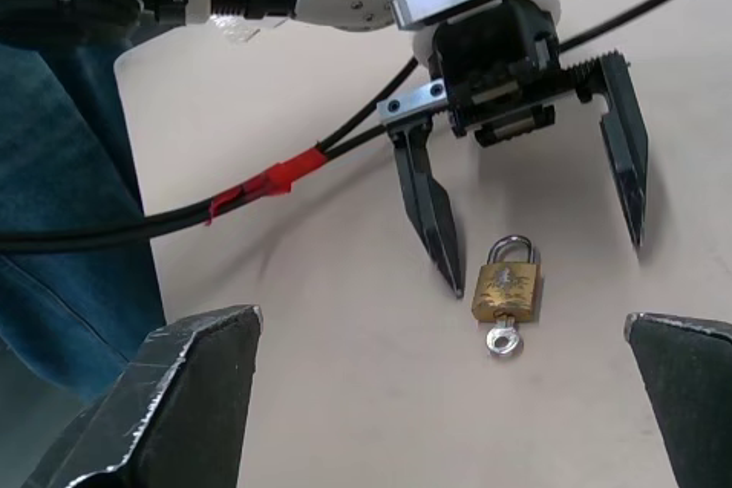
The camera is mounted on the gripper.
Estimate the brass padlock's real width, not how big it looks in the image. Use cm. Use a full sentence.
To grasp the brass padlock, the gripper must open about 2.3 cm.
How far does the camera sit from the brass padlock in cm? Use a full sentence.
Measured from the camera, the brass padlock is 22.9 cm away.
